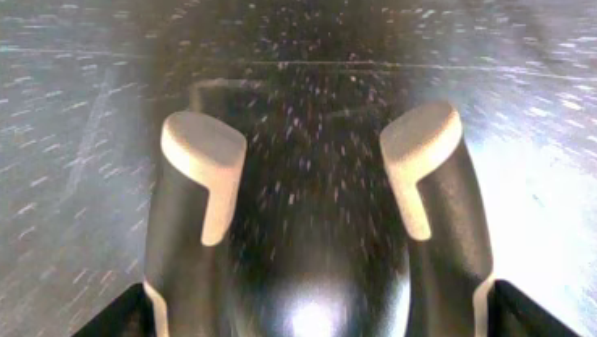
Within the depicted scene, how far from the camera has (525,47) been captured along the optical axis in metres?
0.111

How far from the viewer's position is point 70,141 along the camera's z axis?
11.5 centimetres

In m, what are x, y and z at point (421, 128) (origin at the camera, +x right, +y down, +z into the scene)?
(0.018, -0.006, 0.077)

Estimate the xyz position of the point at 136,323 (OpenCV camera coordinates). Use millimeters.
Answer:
(-25, 24, 84)

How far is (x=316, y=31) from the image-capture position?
0.359 feet

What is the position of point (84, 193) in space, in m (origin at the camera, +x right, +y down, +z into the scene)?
(-0.048, 0.005, 0.119)

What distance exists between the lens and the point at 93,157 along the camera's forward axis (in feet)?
0.381

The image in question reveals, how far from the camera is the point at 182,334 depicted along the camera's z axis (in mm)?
88

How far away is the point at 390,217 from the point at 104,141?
2.60 inches

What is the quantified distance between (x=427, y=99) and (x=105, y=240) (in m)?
0.079

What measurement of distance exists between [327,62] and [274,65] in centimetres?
1.1

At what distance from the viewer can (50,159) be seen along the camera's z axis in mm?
116

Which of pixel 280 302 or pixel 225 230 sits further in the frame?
pixel 280 302

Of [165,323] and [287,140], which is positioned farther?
[287,140]

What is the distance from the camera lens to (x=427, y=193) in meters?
0.076

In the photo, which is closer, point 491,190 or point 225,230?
point 225,230

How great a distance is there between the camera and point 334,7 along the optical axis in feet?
0.354

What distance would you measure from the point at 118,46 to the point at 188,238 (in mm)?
48

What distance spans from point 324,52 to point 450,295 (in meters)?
0.057

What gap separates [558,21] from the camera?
10.9cm
